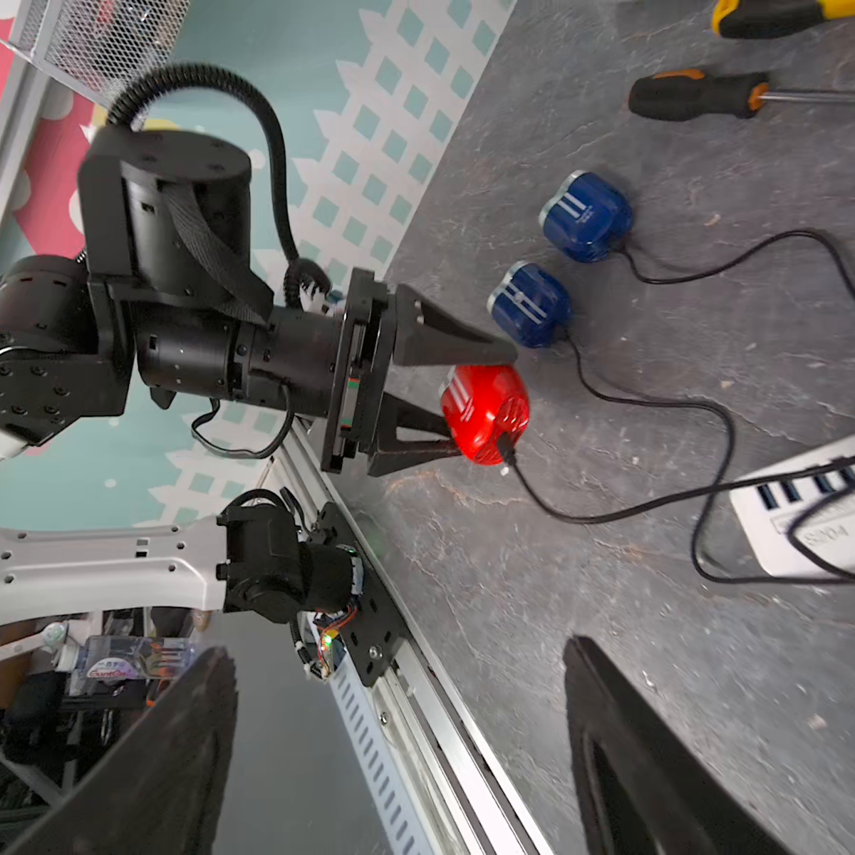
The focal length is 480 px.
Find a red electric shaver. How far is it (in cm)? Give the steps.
Location: (484, 412)
Endpoints: (444, 415), (529, 415)
Size in pixels = 529 - 444 = 85 px
Physical size: about 4.9 cm
Distance from the camera = focal length * physical size / size in pixels = 480 * 4.9 / 85 = 27.7 cm
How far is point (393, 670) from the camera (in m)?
0.437
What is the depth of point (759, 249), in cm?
29.7
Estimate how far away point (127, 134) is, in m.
0.208
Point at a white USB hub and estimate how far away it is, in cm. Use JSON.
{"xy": [816, 521], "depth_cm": 21.7}
